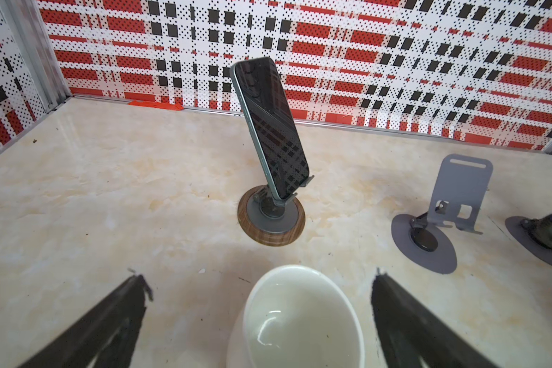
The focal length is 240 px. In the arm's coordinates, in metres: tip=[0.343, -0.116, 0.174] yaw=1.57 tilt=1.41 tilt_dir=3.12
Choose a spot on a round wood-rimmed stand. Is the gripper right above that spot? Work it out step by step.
Round wood-rimmed stand: at (273, 231)
Where the gripper would land: (239, 358)
Error right in the picture ≈ 0.041 m
Error up in the picture ≈ 0.141 m
Picture right, in the arm's axes = (cos(yaw), sin(yaw)) = (cos(1.57), sin(1.57)) = (0.001, 1.000)
Picture up, in the arm's axes = (-sin(yaw), cos(yaw)) = (-1.000, 0.001)
Move = error right * picture right + error up * picture up = 0.041 * (0.001, 1.000) + 0.141 * (-1.000, 0.001) = (-0.141, 0.041) m
Goal = tip + move = (0.343, -0.116) + (-0.141, 0.041) = (0.202, -0.075) m
Distance to move = sqrt((-0.141)^2 + 0.041^2) = 0.147 m
Lined up (within 0.02 m)? 0.147 >= 0.02, so no
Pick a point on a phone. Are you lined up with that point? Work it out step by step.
Phone: at (254, 74)
Where the gripper would land: (239, 358)
Error right in the picture ≈ -0.003 m
Error up in the picture ≈ 0.206 m
Picture right, in the arm's axes = (cos(yaw), sin(yaw)) = (cos(1.57), sin(1.57)) = (0.001, 1.000)
Picture up, in the arm's axes = (-sin(yaw), cos(yaw)) = (-1.000, 0.001)
Move = error right * picture right + error up * picture up = -0.003 * (0.001, 1.000) + 0.206 * (-1.000, 0.001) = (-0.206, -0.003) m
Goal = tip + move = (0.343, -0.116) + (-0.206, -0.003) = (0.137, -0.119) m
Distance to move = sqrt((-0.206)^2 + (-0.003)^2) = 0.206 m
Lined up (within 0.02 m)? 0.206 >= 0.02, so no
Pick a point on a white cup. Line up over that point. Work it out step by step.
White cup: at (294, 311)
Where the gripper would land: (239, 358)
Error right in the picture ≈ 0.049 m
Error up in the picture ≈ 0.044 m
Picture right, in the arm's axes = (cos(yaw), sin(yaw)) = (cos(1.57), sin(1.57)) = (0.001, 1.000)
Picture up, in the arm's axes = (-sin(yaw), cos(yaw)) = (-1.000, 0.001)
Move = error right * picture right + error up * picture up = 0.049 * (0.001, 1.000) + 0.044 * (-1.000, 0.001) = (-0.044, 0.049) m
Goal = tip + move = (0.343, -0.116) + (-0.044, 0.049) = (0.299, -0.067) m
Distance to move = sqrt((-0.044)^2 + 0.049^2) = 0.066 m
Lined up already (within 0.02 m)? 0.066 >= 0.02, so no
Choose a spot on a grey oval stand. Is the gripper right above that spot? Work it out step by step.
Grey oval stand: at (463, 176)
Where the gripper would land: (239, 358)
Error right in the picture ≈ 0.252 m
Error up in the picture ≈ 0.162 m
Picture right, in the arm's axes = (cos(yaw), sin(yaw)) = (cos(1.57), sin(1.57)) = (0.001, 1.000)
Picture up, in the arm's axes = (-sin(yaw), cos(yaw)) = (-1.000, 0.001)
Move = error right * picture right + error up * picture up = 0.252 * (0.001, 1.000) + 0.162 * (-1.000, 0.001) = (-0.162, 0.252) m
Goal = tip + move = (0.343, -0.116) + (-0.162, 0.252) = (0.181, 0.136) m
Distance to move = sqrt((-0.162)^2 + 0.252^2) = 0.300 m
Lined up (within 0.02 m)? 0.300 >= 0.02, so no
